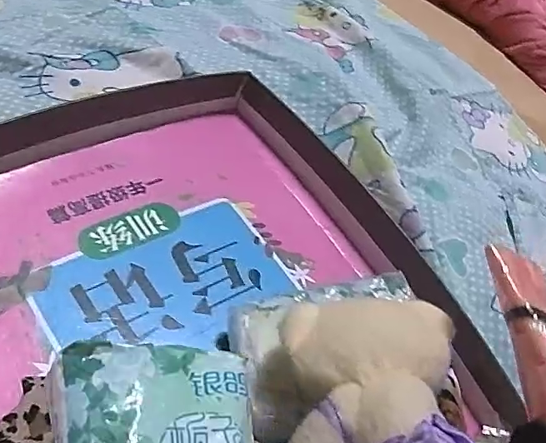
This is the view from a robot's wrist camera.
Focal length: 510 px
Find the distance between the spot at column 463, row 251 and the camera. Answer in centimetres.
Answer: 31.0 centimetres
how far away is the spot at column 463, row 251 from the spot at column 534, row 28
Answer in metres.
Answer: 0.458 metres
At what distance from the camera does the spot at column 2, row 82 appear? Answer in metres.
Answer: 0.288 metres
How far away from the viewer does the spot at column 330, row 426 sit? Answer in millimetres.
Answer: 145 millimetres
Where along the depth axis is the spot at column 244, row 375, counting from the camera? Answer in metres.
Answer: 0.123 metres
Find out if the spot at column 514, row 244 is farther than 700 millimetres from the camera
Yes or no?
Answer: no
